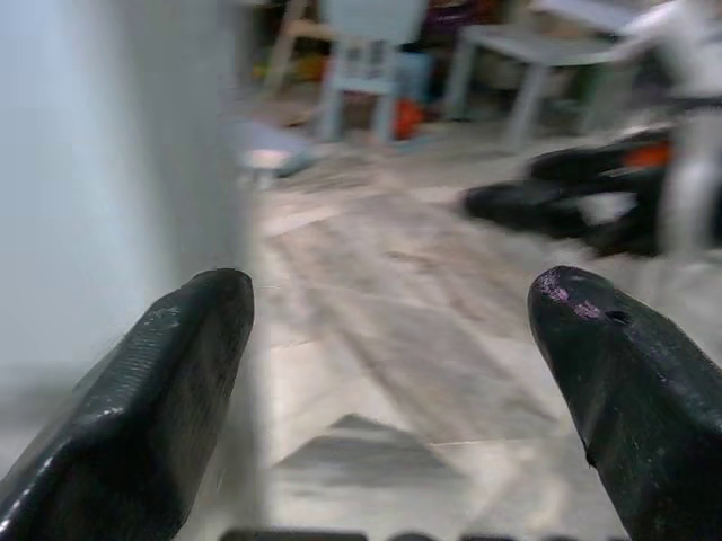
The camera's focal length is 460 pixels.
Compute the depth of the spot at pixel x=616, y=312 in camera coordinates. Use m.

It's 0.076 meters away.

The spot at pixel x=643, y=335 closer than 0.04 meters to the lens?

no

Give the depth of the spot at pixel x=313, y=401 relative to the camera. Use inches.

Somewhere near 38.1 inches.

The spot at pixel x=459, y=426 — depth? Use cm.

It's roughly 96.8 centimeters from the lens.

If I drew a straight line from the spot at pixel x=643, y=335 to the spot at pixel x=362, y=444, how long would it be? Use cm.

I get 91.0 centimeters.

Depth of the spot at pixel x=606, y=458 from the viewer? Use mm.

The depth is 73 millimeters.

